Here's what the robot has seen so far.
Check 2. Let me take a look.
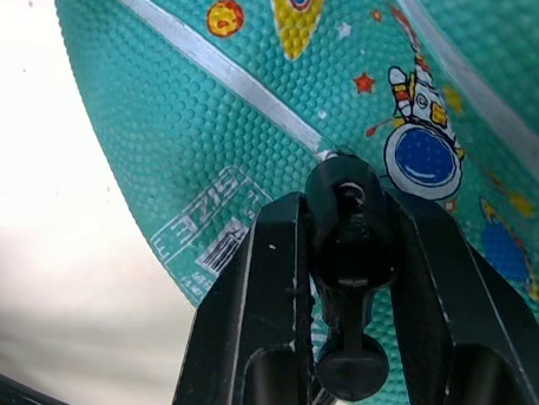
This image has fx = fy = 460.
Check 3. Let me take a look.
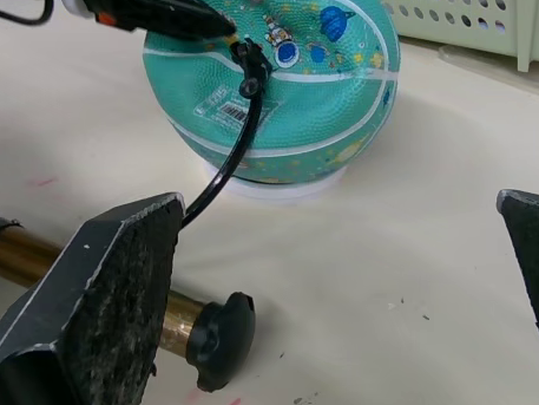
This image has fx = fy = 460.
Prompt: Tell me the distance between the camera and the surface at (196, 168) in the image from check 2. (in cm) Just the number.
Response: 11.1

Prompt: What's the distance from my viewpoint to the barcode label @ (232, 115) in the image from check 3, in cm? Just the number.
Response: 29.0

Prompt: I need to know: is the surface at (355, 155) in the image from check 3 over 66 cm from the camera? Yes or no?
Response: no

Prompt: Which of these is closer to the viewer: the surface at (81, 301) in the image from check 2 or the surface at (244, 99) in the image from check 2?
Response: surface at (244, 99) in the image from check 2

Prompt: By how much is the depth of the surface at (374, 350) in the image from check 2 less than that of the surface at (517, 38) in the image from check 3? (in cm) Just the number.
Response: 35.6

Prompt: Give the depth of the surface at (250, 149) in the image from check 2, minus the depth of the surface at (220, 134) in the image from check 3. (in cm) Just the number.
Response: -18.6

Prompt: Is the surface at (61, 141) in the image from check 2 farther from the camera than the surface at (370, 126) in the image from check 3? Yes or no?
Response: no

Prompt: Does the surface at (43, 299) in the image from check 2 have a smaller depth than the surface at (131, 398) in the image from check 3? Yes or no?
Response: no

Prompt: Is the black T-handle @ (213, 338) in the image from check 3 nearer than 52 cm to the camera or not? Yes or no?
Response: yes

